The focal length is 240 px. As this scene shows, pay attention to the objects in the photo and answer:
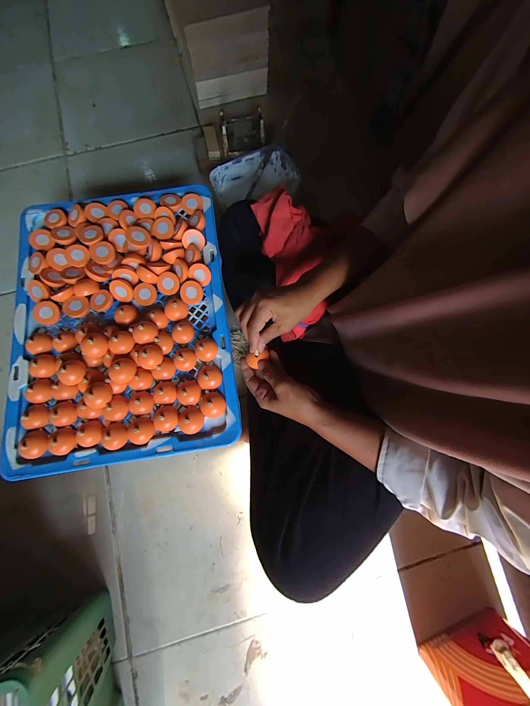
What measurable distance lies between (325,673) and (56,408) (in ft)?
2.707

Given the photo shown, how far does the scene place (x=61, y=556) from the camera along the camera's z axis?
48.3 cm

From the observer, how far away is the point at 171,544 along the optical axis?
486 mm

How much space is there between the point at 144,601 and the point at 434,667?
0.523m

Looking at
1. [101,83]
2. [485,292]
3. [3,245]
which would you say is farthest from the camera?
[101,83]

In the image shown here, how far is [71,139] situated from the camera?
2.231 ft

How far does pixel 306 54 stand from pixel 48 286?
111.8 cm

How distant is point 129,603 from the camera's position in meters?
0.465

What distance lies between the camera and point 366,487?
0.333 metres

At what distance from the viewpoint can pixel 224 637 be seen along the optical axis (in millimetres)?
462

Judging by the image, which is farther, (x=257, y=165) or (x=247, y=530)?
(x=257, y=165)

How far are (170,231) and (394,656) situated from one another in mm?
1196

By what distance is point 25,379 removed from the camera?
1.236 ft

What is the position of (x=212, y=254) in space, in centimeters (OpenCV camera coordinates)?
(-9.7, -18.2, 43.4)

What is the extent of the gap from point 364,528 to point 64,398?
47.1 cm

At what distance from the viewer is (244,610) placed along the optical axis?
18.53 inches

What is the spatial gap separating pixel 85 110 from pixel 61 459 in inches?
38.82

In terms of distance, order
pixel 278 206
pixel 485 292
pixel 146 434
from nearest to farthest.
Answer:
pixel 485 292 < pixel 146 434 < pixel 278 206

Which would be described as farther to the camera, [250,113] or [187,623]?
[250,113]

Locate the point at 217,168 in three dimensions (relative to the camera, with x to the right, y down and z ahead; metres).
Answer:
(-0.115, -0.450, 0.575)

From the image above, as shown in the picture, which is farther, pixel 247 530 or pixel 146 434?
pixel 247 530

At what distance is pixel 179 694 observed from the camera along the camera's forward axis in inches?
17.62

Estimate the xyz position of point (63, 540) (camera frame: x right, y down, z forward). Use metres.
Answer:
(-0.407, 0.375, 0.491)
